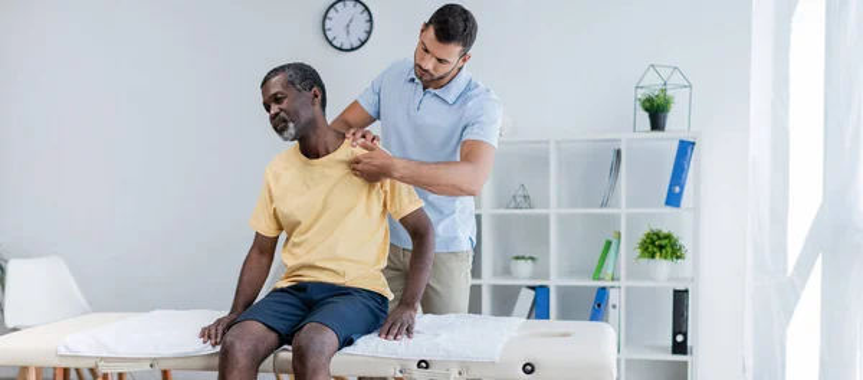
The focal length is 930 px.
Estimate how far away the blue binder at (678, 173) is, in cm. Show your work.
Edges: (687, 139), (671, 207)
Real size ~ 25.1 cm
Size in pixels = sqrt((687 - 671)**2 + (207 - 139)**2) = 70 px
Depth = focal length * real size / size in pixels = 930 * 25.1 / 70 = 333.5 cm
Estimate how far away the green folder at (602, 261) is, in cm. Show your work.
Edges: (608, 238), (595, 280)
Real size ~ 16.2 cm
Size in pixels = sqrt((608 - 595)**2 + (280 - 238)**2) = 44 px
Depth = focal length * real size / size in pixels = 930 * 16.2 / 44 = 342.4 cm
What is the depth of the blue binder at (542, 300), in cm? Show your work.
Edges: (541, 285), (541, 319)
Real size ~ 12.8 cm
Size in pixels = 319 - 285 = 34 px
Depth = focal length * real size / size in pixels = 930 * 12.8 / 34 = 350.1 cm
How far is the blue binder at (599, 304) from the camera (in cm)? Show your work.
Edges: (603, 287), (596, 321)
Real size ~ 13.0 cm
Size in pixels = sqrt((603 - 596)**2 + (321 - 287)**2) = 35 px
Depth = focal length * real size / size in pixels = 930 * 13.0 / 35 = 345.4 cm
